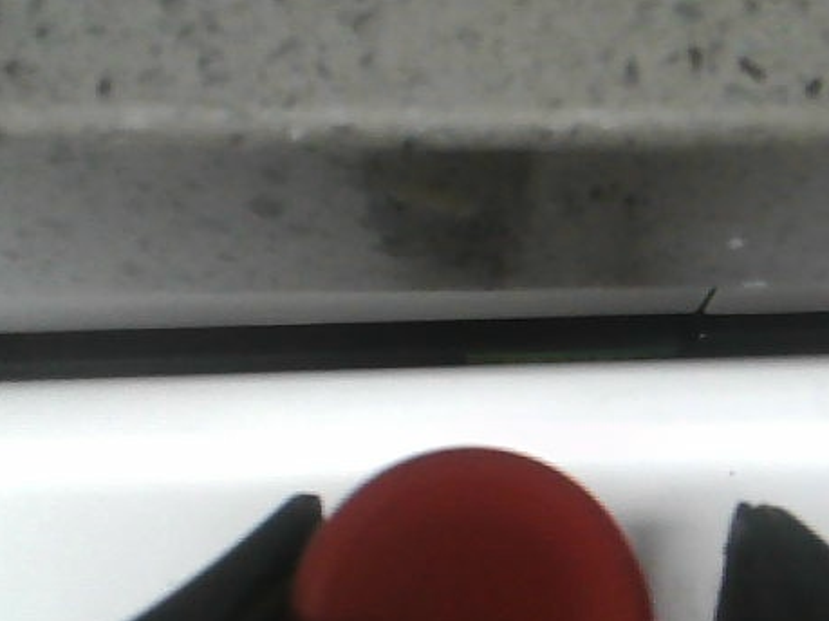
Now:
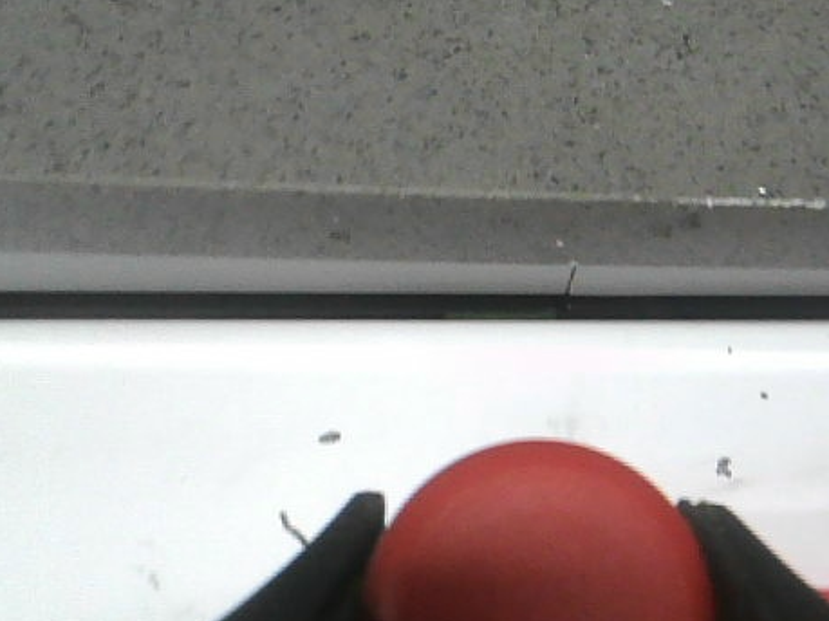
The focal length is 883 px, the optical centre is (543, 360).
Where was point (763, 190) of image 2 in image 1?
out of view
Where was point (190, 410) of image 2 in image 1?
out of view
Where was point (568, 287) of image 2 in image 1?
[709, 306]
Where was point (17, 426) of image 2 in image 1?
out of view
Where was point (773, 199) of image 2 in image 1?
out of view
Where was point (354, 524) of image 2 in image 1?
on the gripper
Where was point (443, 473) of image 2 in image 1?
moved
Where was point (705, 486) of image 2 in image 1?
out of view
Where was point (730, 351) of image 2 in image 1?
out of view
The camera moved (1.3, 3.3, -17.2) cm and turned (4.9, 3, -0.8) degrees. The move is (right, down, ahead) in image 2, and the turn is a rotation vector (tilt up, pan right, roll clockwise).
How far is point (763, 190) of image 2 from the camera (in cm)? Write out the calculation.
Same point in image 1: out of view, so can't triangulate
Depth ≈ 27.3 cm
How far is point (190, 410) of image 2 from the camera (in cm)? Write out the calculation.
Same point in image 1: out of view, so can't triangulate
Depth ≈ 32.1 cm
